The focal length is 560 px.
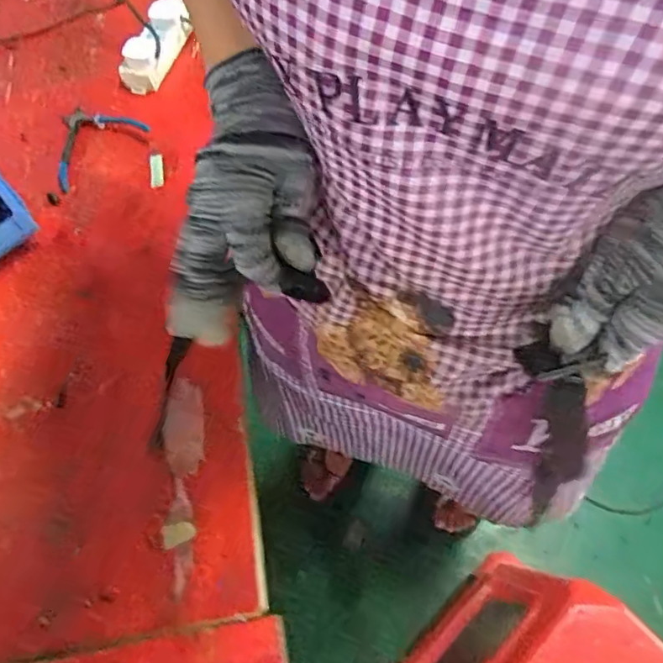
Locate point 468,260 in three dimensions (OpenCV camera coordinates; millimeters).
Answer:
(73, -39, 290)

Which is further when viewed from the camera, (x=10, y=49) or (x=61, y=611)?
(x=10, y=49)

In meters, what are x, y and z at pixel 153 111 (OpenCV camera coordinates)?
(-0.248, -0.311, 0.749)

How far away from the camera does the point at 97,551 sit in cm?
53.5

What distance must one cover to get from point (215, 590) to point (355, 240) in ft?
1.12

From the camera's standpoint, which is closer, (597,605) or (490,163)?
(490,163)

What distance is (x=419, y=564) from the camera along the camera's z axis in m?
1.18

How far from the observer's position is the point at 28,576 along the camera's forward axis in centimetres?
52.1

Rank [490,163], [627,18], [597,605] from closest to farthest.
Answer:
[627,18], [490,163], [597,605]

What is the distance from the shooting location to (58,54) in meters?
0.83

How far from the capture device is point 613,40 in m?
0.17

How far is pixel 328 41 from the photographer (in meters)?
0.21

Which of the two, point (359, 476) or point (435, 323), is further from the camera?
point (359, 476)

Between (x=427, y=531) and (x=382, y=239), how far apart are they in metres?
1.03

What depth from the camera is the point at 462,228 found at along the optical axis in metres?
0.27

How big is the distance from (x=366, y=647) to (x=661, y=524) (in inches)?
25.95

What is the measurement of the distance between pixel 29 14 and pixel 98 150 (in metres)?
0.39

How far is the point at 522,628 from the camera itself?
0.71 meters

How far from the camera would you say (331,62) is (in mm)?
213

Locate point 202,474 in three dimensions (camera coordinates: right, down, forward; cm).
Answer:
(-11.9, 12.8, 53.4)

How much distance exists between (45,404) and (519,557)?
1.01 meters

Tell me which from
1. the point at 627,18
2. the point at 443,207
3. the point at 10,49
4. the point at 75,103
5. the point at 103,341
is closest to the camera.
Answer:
the point at 627,18

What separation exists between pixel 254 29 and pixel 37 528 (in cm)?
49.1
